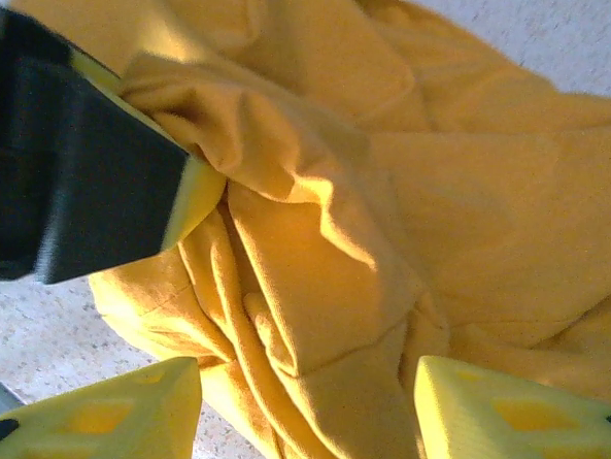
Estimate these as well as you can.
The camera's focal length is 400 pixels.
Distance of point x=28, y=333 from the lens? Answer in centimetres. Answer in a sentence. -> The distance from the camera to point x=28, y=333 is 26.4 cm.
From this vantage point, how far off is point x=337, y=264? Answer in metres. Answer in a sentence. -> The range from the camera to point x=337, y=264 is 0.141 m.
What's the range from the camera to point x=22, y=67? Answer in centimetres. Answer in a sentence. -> The camera is separated from point x=22, y=67 by 9.5 cm.
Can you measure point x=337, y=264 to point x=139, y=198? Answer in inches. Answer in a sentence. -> The distance of point x=337, y=264 from point x=139, y=198 is about 2.7 in.
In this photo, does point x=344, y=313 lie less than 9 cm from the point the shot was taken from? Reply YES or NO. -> NO.
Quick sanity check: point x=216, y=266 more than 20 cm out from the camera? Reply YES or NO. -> NO.
